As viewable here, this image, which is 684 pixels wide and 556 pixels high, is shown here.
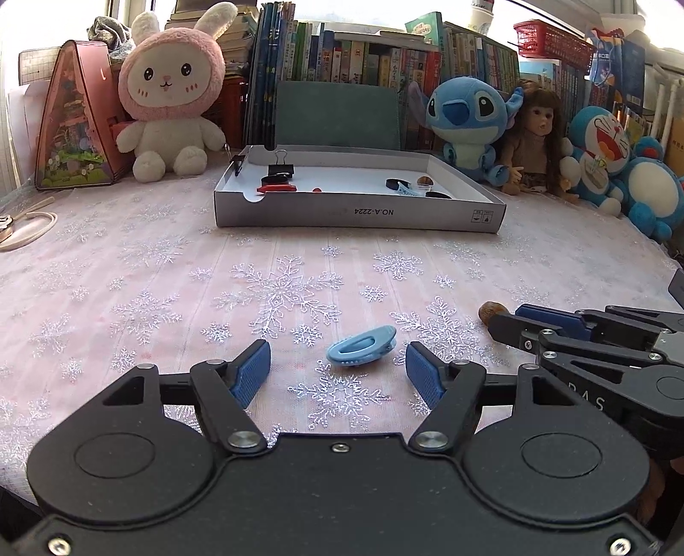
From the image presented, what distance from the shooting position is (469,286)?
0.238 meters

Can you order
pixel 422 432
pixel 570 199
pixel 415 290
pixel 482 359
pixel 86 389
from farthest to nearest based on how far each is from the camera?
pixel 570 199 > pixel 415 290 > pixel 482 359 > pixel 86 389 > pixel 422 432

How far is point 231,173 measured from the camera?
35.1 cm

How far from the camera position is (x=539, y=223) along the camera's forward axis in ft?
1.267

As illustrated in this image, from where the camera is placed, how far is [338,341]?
0.594 feet

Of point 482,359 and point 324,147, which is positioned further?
point 324,147

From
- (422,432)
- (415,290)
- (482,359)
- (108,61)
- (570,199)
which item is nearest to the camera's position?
(422,432)

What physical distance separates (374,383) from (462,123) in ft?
1.497

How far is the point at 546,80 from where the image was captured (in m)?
0.509

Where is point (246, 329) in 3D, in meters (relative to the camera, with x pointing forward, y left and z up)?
(0.180, 0.055, -0.035)

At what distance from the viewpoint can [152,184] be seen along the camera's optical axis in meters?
0.372

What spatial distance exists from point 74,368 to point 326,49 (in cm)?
59.9

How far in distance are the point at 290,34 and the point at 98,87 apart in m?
0.339

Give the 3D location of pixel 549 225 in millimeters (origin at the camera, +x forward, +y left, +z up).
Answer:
(387, -303, 63)

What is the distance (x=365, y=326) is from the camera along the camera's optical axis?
0.194 meters

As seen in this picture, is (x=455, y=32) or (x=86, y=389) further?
(x=455, y=32)

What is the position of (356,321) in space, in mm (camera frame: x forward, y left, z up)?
(197, -10, -33)

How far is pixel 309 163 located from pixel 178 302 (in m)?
0.343

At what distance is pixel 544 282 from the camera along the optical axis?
0.839ft

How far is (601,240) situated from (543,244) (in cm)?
16.7

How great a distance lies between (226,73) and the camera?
42.6cm

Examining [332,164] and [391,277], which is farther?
[332,164]

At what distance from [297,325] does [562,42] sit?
84.7 cm
